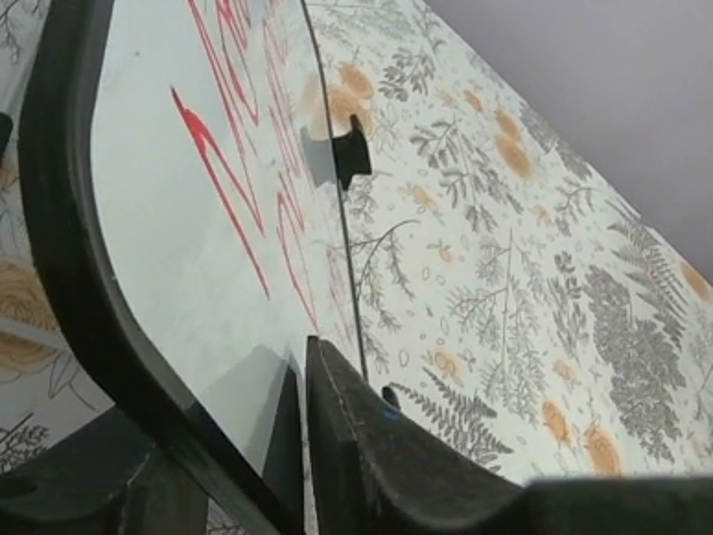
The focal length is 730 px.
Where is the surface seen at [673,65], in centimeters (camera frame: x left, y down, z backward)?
(-27.1, -17.4, -65.5)

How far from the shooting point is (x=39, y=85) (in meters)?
0.071

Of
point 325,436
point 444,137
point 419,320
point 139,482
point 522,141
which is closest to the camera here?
point 139,482

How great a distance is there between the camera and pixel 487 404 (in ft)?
1.203

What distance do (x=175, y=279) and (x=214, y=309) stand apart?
1.4 centimetres

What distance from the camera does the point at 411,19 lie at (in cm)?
58.7

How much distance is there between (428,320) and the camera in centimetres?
37.3

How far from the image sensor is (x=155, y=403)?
0.079m

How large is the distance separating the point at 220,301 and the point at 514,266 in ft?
1.247

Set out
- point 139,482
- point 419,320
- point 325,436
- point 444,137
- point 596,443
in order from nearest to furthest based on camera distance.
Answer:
point 139,482 → point 325,436 → point 419,320 → point 596,443 → point 444,137

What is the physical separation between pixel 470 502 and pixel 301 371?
90mm

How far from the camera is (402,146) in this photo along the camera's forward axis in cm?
45.7

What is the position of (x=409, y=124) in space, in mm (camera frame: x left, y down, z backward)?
(-34, -93, -482)

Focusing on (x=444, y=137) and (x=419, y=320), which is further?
(x=444, y=137)

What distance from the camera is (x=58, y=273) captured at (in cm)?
6.9

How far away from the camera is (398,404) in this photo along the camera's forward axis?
12.72 inches

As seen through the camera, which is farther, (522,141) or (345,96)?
(522,141)

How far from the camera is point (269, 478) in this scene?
0.112 m

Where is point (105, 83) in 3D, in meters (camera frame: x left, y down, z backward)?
(0.028, -0.021, -0.078)

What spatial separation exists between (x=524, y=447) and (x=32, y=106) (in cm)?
33.8

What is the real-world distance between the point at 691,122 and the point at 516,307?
1.141 ft

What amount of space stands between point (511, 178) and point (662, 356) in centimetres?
16.7

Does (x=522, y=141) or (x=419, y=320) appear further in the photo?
(x=522, y=141)
